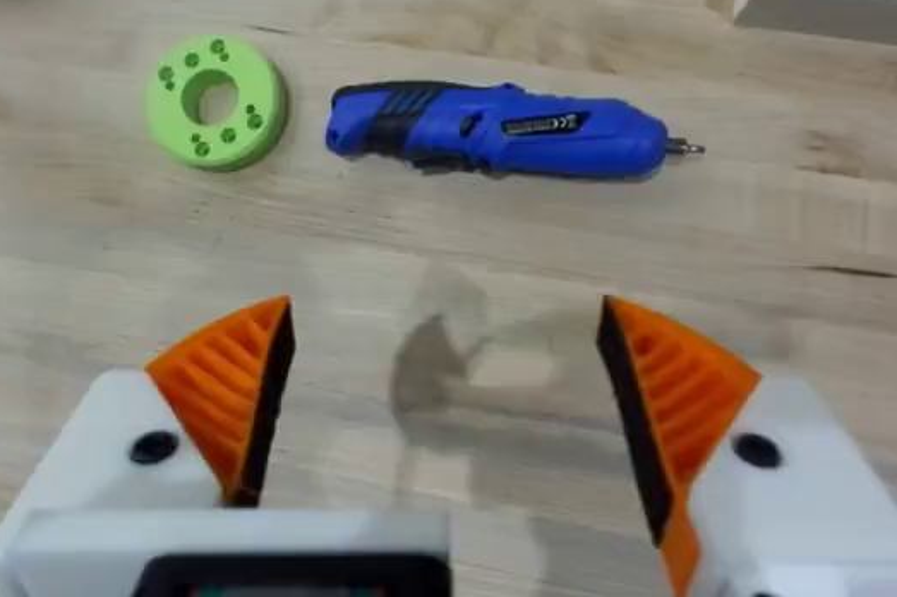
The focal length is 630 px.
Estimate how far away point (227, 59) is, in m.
0.413
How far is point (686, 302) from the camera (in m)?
0.386
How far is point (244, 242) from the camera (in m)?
0.414
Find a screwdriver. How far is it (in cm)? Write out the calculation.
Pixel: (494, 129)
Edges: (512, 174), (517, 85)
Size in pixels = √((517 − 512)² + (174 − 85)²) = 89 px
Actual size ≈ 5.2 cm
Depth = focal length × actual size / size in pixels = 630 × 5.2 / 89 = 36.8 cm
